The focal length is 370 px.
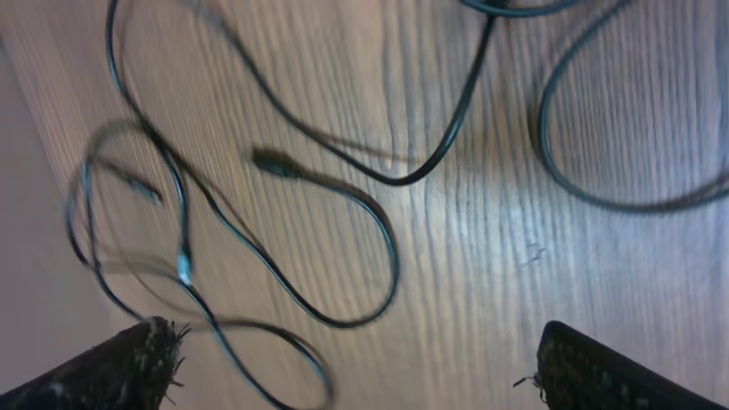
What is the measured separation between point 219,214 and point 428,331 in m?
0.19

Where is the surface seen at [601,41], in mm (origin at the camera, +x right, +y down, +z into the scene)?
(116, -78, 177)

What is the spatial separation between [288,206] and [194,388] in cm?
25.8

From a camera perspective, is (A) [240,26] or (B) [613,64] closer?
(B) [613,64]

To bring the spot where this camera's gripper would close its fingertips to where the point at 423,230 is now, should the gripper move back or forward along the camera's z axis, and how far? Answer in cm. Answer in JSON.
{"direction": "forward", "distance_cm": 14.5}

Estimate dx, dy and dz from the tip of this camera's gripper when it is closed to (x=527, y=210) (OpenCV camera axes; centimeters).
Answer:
(9.5, -3.1, 11.6)

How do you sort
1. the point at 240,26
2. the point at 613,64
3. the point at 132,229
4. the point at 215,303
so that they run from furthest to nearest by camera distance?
1. the point at 132,229
2. the point at 215,303
3. the point at 240,26
4. the point at 613,64

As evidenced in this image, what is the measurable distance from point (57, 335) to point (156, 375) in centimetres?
41.8

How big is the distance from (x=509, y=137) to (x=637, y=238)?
0.08 m

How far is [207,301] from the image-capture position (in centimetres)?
34.4

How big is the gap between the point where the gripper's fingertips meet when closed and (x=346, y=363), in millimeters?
221

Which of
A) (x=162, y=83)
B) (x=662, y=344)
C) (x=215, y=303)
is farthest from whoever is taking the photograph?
(x=215, y=303)

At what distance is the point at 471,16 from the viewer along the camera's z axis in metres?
0.20

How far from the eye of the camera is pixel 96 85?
33.2cm

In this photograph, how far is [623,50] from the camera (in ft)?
0.57

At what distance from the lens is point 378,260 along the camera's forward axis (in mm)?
258

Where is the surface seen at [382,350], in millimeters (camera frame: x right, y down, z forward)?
(16, 110, 278)

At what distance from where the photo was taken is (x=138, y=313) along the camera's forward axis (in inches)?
15.62

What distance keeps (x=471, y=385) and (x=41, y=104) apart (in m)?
0.48

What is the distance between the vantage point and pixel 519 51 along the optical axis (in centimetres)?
19.2

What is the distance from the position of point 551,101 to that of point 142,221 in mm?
356

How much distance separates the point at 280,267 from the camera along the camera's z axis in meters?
0.30

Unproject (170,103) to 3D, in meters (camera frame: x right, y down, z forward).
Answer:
(-0.156, -0.082, 0.300)

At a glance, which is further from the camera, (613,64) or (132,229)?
(132,229)

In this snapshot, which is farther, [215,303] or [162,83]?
[215,303]

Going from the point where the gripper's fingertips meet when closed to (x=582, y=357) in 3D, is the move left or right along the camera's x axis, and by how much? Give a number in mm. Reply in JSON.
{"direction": "right", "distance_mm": 48}

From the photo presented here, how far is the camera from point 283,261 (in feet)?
0.96
